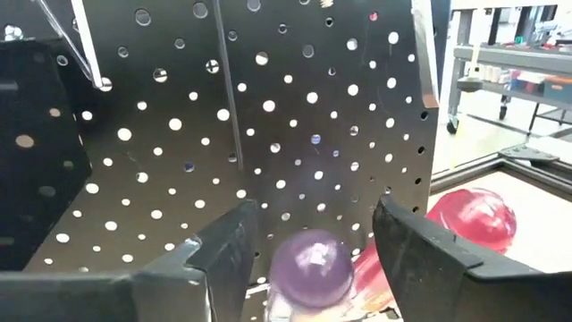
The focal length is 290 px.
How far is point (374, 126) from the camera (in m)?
0.19
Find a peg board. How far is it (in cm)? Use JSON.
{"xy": [259, 106], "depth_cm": 16.2}
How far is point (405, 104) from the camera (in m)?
0.19
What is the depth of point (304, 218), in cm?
19.7
